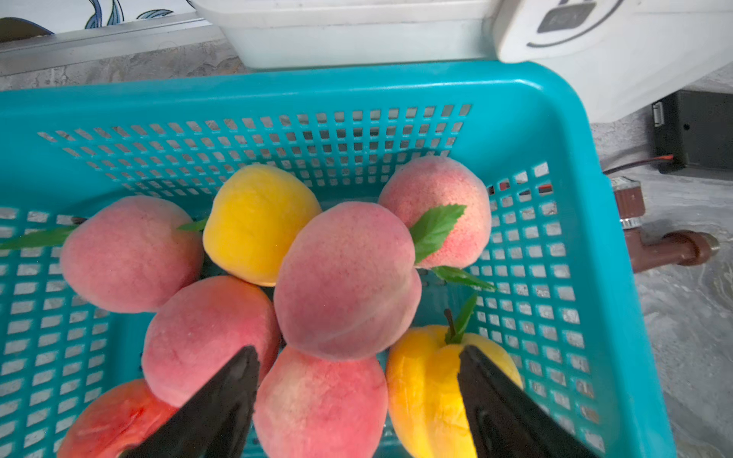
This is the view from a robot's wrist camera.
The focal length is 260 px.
Prompt: Along the gripper's axis, how far is the leaf at (433,226) ahead of the jaws? Measure in cm.
Response: 5.2 cm

Prompt: Along the gripper's axis, how far is the teal basket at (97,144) ahead of the jaws? Measure in cm.
Response: 9.5 cm

Prompt: vertical offset, wrist-cam image, gripper line to the teal basket
Measure in cm.
Response: up 5.5 cm

Prompt: Report the horizontal and vertical correction that brings the gripper in line with the leaf at (433,226). Measure in cm.
Response: right 3.7 cm, up 2.5 cm

Prompt: Left or right of the gripper: the teal basket?
Response: left

